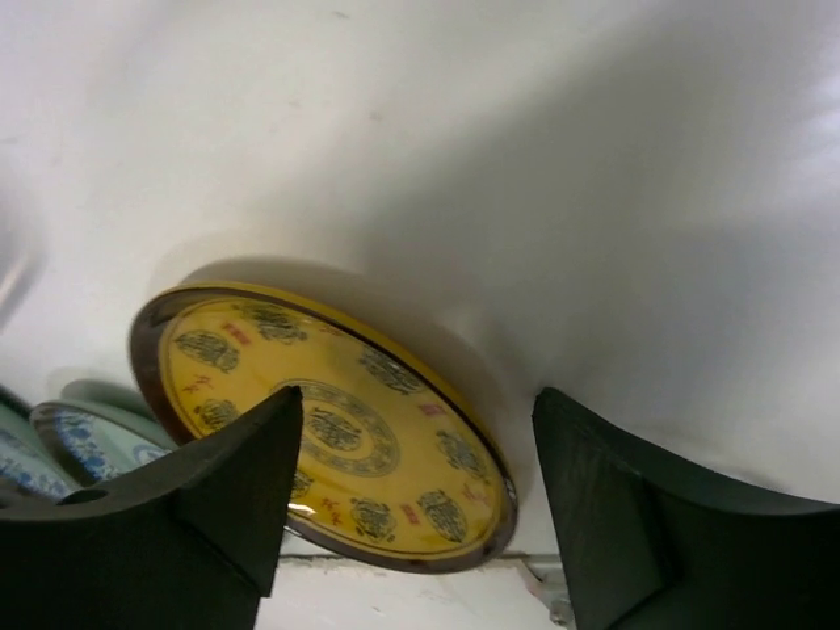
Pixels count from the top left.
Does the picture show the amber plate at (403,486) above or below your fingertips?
below
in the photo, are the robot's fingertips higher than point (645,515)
yes
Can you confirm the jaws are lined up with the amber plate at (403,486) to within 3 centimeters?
no
